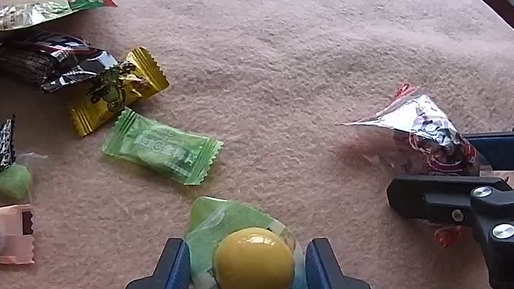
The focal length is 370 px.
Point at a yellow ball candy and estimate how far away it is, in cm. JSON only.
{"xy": [253, 259], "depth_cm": 11.2}
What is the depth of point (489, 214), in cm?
9.9
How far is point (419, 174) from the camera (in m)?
0.146
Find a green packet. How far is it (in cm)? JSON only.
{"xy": [183, 157], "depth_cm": 14.7}
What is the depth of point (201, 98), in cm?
17.5
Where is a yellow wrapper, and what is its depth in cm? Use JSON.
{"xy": [136, 78], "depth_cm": 16.2}
